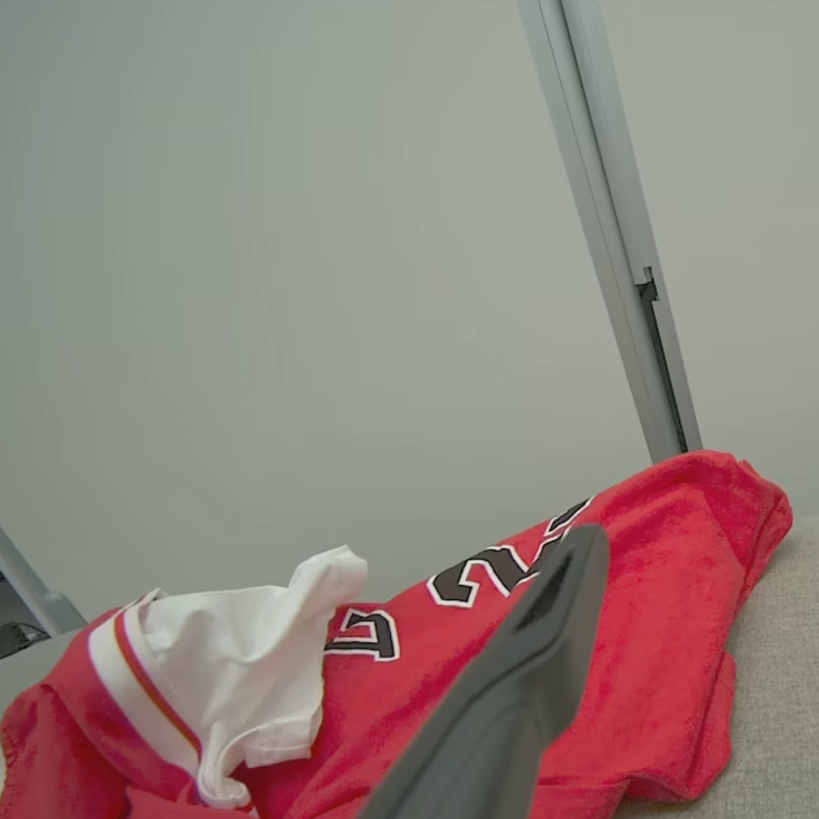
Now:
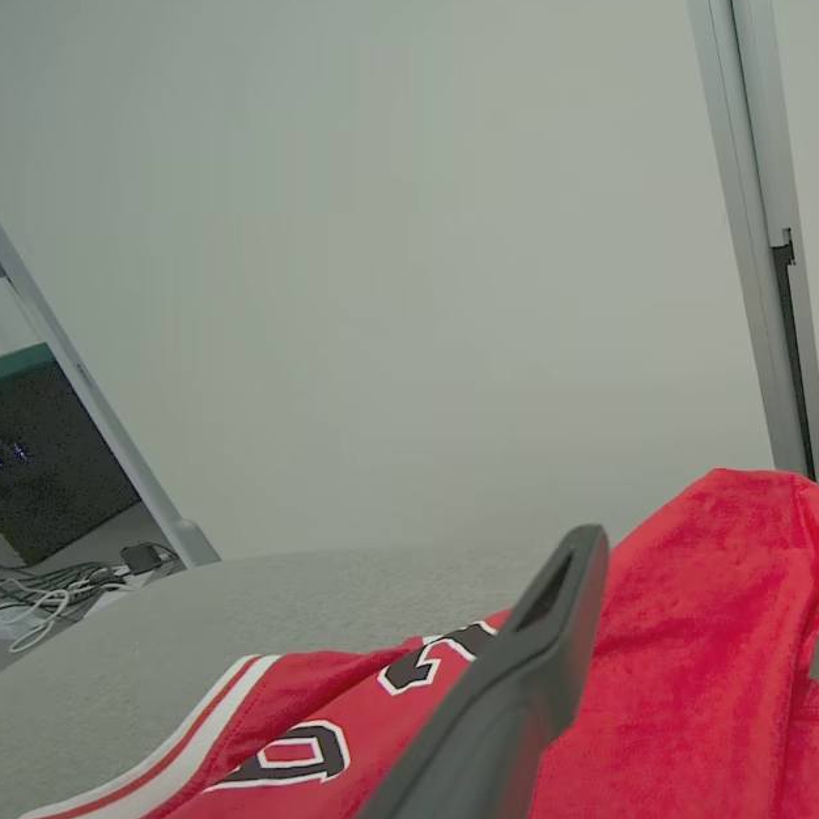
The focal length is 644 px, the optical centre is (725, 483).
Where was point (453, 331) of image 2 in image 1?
[329, 378]
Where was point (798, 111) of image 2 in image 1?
[650, 160]
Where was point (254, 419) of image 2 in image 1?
[121, 480]
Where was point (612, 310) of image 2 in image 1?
[490, 349]
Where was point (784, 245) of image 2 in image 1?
[646, 282]
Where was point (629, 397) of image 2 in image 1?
[514, 432]
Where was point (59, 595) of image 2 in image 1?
out of view
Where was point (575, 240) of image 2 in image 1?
[447, 283]
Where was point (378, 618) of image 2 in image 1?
hidden
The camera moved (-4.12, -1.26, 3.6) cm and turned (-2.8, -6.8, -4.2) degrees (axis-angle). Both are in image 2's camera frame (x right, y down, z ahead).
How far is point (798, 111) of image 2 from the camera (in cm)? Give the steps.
Same point in image 1: (650, 160)
Lens distortion: small
Corrected for the turn = (650, 160) rotated by (2.8, 6.8, 4.2) degrees = (751, 119)
Disparity in x = 751 - 798 = -47 px
Pixels from centre = 751 - 725 = 26 px
Depth = (focal length · move right - pixels from centre · move ahead) / disparity = (644 · (-4.12) - 26 · 3.6) / (-47) = (-2653.28 - 93.6) / (-47) = -2746.88 / (-47) = 58.4 cm
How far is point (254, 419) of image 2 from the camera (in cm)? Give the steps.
Same point in image 1: (121, 480)
Lens distortion: too large to triangulate
Depth ≈ 88.0 cm
